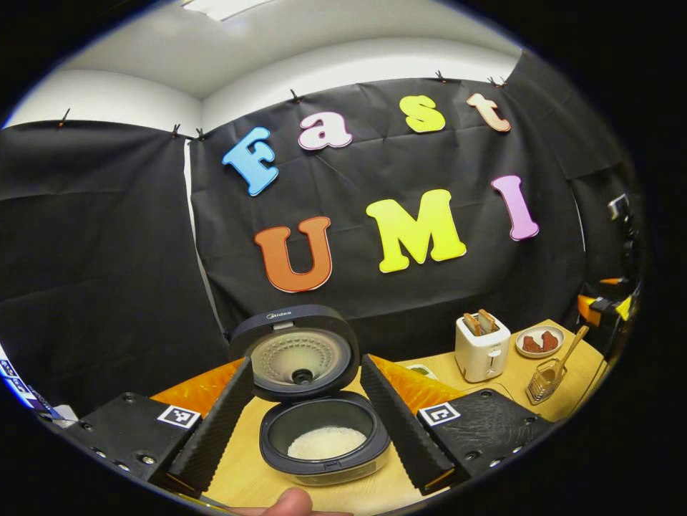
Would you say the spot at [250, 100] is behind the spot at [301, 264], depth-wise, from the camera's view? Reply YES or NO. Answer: YES
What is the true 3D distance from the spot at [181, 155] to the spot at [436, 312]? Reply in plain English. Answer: Estimated: 1.396 m.
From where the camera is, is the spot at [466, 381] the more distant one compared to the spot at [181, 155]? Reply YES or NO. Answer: NO
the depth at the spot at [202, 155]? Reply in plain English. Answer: Looks like 0.890 m.
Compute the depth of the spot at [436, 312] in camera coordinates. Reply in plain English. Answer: That's 0.750 m.
